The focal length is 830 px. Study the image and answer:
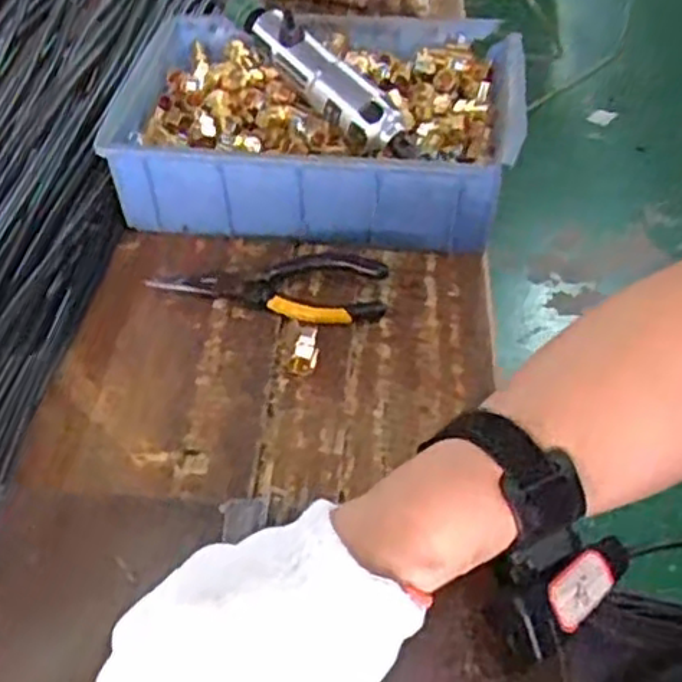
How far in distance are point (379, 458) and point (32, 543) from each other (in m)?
0.201

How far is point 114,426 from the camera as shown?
512 millimetres

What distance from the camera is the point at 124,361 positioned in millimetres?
553

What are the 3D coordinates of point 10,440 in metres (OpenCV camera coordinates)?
(-0.207, 0.063, 0.513)

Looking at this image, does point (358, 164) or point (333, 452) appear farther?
point (358, 164)

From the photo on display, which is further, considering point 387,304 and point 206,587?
point 387,304

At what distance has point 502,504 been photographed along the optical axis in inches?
14.37

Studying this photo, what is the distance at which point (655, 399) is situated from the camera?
39.2 centimetres

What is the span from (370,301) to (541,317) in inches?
41.74

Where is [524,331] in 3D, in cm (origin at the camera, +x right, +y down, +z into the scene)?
(33.5, -1.8, 154.3)

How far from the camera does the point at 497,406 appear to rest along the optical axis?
388 millimetres

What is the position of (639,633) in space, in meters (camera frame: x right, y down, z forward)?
(0.199, 0.195, 0.581)

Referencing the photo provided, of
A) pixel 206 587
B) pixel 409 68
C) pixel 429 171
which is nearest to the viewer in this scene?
pixel 206 587

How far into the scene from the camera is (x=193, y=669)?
1.075 feet

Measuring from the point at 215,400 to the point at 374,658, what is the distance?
22.5cm

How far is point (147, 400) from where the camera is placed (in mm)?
525

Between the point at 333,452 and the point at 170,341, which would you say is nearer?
the point at 333,452

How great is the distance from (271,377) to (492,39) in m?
0.356

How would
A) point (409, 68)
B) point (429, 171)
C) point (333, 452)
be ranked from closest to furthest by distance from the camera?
point (333, 452) → point (429, 171) → point (409, 68)

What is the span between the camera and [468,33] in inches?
27.05

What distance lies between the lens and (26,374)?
540 mm

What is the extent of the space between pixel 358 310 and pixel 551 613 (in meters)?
0.244

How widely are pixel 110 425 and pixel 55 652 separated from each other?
0.145 meters
